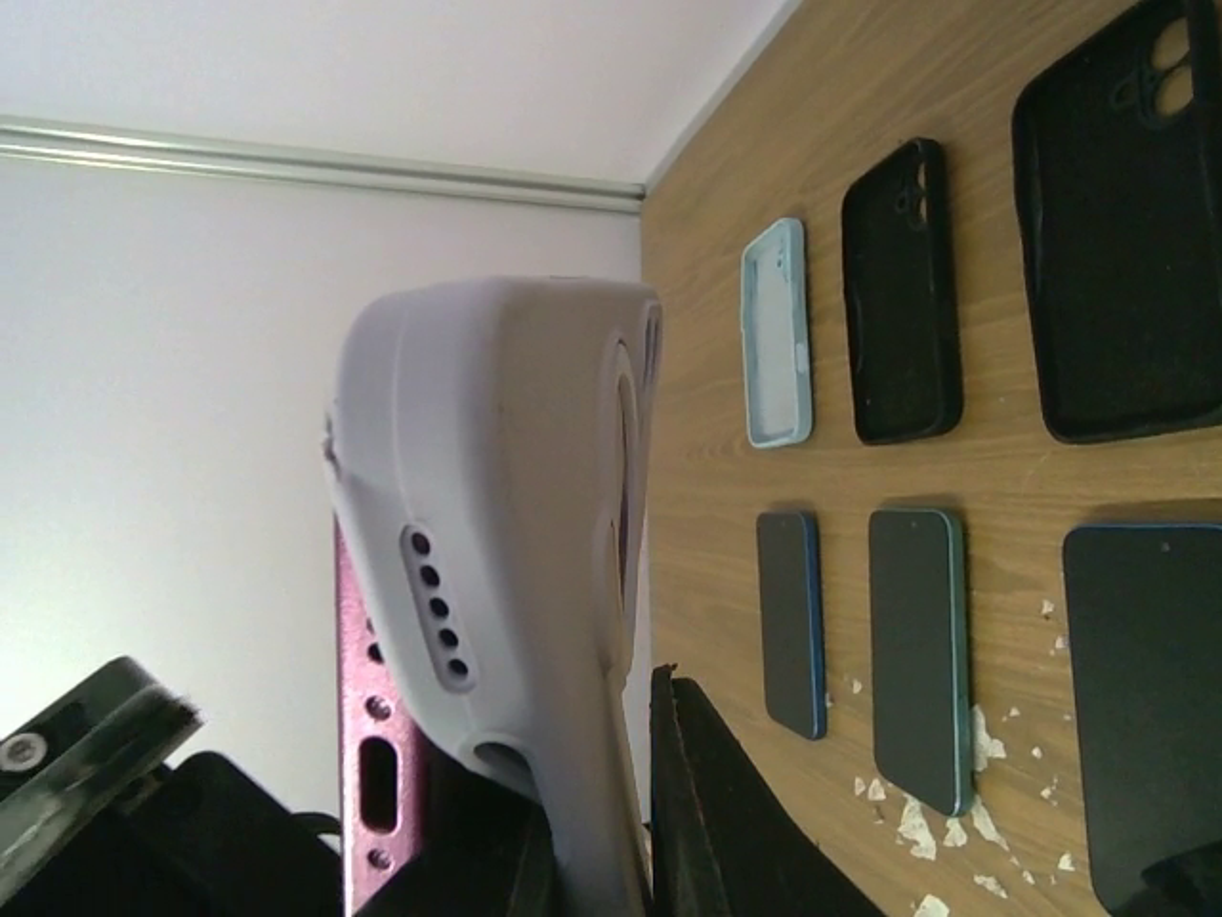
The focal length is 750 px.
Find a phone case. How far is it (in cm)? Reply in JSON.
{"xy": [905, 371], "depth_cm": 38.6}
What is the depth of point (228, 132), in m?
0.733
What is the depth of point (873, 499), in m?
0.424
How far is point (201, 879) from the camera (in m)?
0.141
